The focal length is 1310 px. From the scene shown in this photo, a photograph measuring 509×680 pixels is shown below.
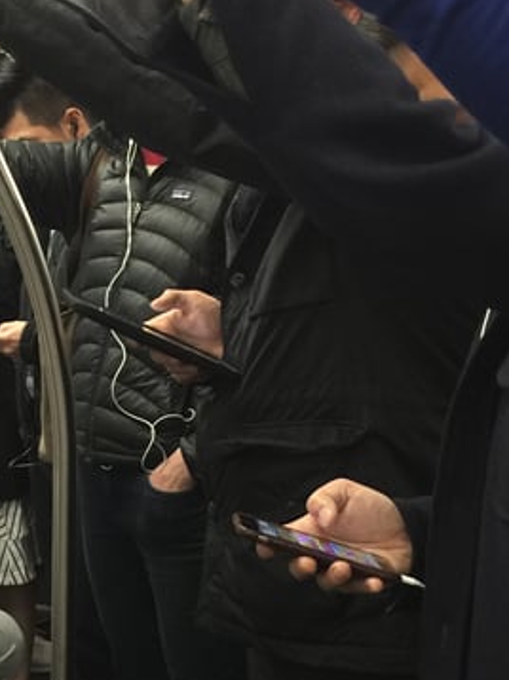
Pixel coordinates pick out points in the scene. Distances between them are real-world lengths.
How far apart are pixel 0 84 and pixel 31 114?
0.13 m

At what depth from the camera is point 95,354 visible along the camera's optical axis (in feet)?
7.98

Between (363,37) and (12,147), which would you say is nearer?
(363,37)

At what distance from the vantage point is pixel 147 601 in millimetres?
2585

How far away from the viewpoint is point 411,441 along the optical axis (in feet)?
5.11

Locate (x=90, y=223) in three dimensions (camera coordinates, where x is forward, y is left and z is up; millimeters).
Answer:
(2425, 305, 216)

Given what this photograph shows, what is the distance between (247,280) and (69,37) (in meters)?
0.45

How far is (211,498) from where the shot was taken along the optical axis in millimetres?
1775

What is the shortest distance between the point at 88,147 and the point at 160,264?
0.44 meters

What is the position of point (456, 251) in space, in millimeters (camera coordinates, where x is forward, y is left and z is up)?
(910, -136, 59)

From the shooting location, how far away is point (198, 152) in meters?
1.47

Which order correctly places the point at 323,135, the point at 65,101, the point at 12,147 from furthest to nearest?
the point at 65,101 → the point at 12,147 → the point at 323,135

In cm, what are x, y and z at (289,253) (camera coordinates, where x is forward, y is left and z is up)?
(161, -4, 10)

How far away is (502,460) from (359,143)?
0.30 meters

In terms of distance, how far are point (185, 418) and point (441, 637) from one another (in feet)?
4.12

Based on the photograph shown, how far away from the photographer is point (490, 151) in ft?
2.98

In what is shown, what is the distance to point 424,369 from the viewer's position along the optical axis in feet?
5.14

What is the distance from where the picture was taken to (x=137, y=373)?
237 cm

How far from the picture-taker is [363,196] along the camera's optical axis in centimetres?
89

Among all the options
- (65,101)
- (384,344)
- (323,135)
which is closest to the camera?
(323,135)

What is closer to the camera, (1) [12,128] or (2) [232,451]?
(2) [232,451]

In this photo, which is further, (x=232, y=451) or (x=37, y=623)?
(x=37, y=623)

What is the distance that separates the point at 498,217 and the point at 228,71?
22cm
